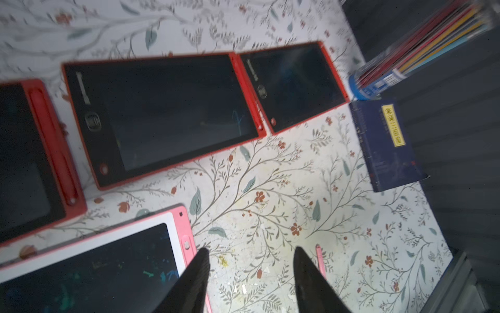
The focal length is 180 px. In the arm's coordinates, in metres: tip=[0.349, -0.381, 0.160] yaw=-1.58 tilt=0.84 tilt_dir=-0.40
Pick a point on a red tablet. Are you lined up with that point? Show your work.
Red tablet: pixel (42, 199)
Where the gripper would land if lowered vertically: (206, 231)
Offset right in the image ≈ -0.155 m
Offset up in the image ≈ 0.033 m
Image right, in the arm's axes = (cos(yaw), sin(yaw)) = (cos(-1.58), sin(-1.58)) = (-0.009, -1.000)
Image up, in the arm's axes = (-sin(yaw), cos(yaw)) = (1.000, -0.009)
Move = offset right · image right + offset up · image up = -0.155 · (-0.009, -1.000) + 0.033 · (1.000, -0.009) = (0.034, 0.155) m
Target = tip + move = (0.349, -0.381) + (0.034, 0.155) = (0.383, -0.226) m
Distance to move = √(0.034² + 0.155²) = 0.159 m
Lined up (within 0.02 m)? 0.159 ≥ 0.02, so no
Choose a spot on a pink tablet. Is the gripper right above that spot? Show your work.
Pink tablet: pixel (115, 272)
Where the gripper would land if lowered vertically: (206, 231)
Offset right in the image ≈ -0.089 m
Offset up in the image ≈ -0.032 m
Image right, in the arm's axes = (cos(yaw), sin(yaw)) = (cos(-1.58), sin(-1.58)) = (-0.009, -1.000)
Image up, in the arm's axes = (-sin(yaw), cos(yaw)) = (1.000, -0.009)
Move = offset right · image right + offset up · image up = -0.089 · (-0.009, -1.000) + (-0.032) · (1.000, -0.009) = (-0.031, 0.089) m
Target = tip + move = (0.349, -0.381) + (-0.031, 0.089) = (0.318, -0.292) m
Distance to move = √((-0.031)² + 0.089²) = 0.094 m
Lined up (within 0.02 m)? 0.094 ≥ 0.02, so no
